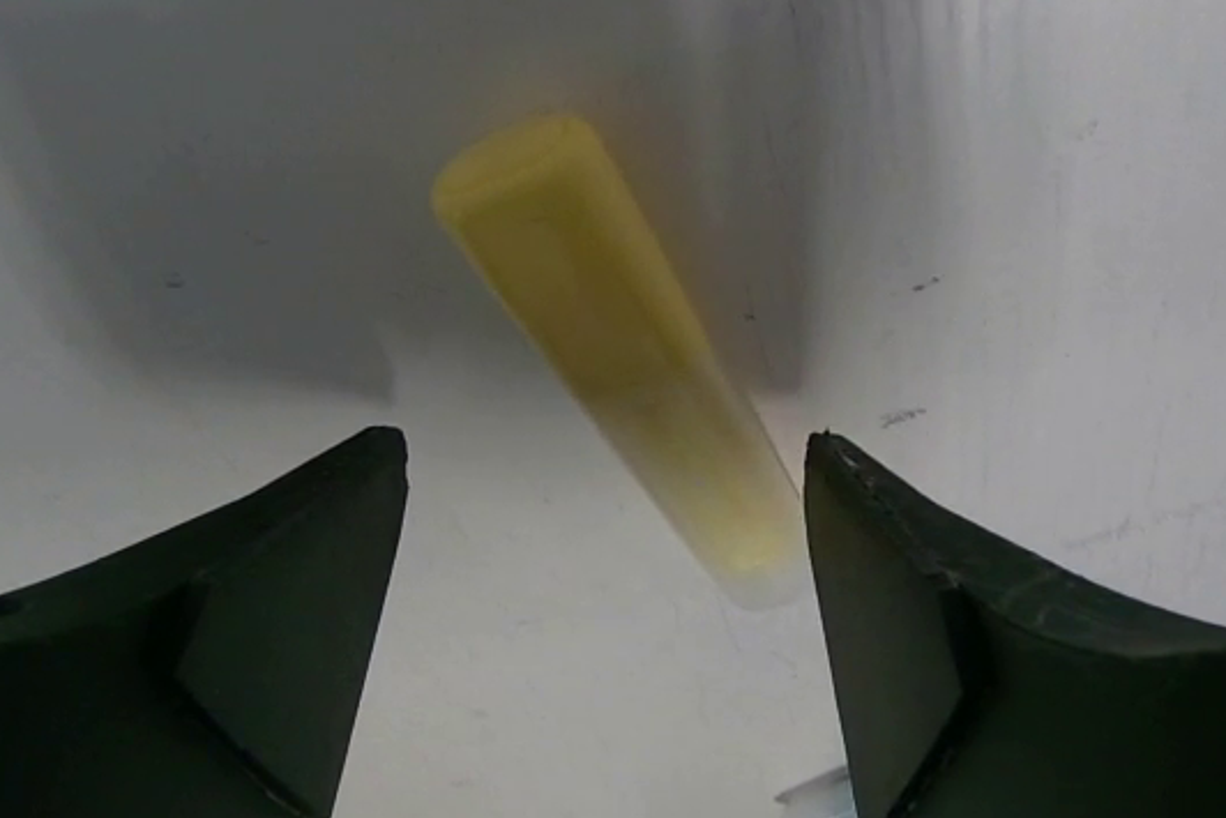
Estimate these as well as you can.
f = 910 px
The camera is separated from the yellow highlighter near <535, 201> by 11cm.
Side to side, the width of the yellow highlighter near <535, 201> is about 2cm.
